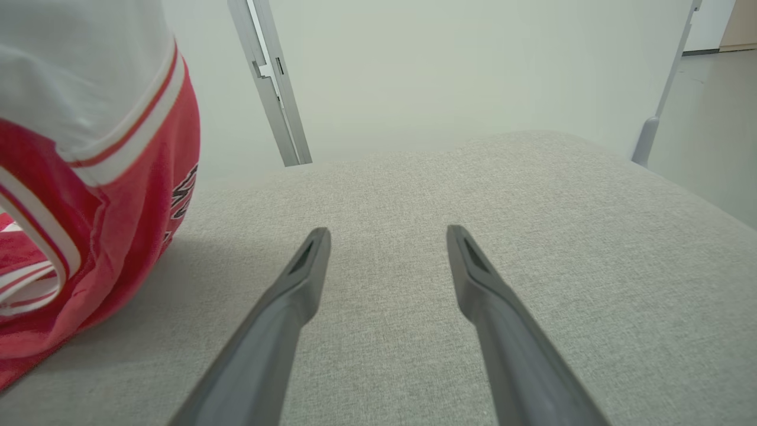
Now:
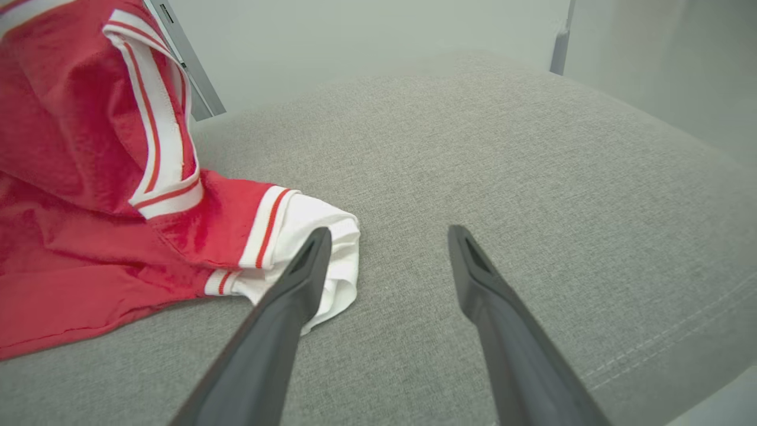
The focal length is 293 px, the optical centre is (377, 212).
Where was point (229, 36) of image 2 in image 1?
[326, 90]
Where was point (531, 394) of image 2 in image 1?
on the gripper
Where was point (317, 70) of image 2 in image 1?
[398, 128]
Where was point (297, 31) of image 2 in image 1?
[387, 92]
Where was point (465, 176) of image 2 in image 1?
[573, 290]
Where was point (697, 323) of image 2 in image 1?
out of view
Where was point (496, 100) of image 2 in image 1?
[601, 201]
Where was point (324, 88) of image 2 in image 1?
[412, 155]
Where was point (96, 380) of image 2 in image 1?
out of view
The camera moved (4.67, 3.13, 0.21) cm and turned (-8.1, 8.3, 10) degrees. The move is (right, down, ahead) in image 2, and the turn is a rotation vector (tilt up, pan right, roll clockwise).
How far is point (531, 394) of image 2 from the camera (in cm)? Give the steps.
Match in image 1: it moves with the camera, so can't triangulate
Depth by eye ≈ 5.7 cm
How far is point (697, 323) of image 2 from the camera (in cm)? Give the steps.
Match in image 1: out of view, so can't triangulate
Depth by eye ≈ 15.5 cm
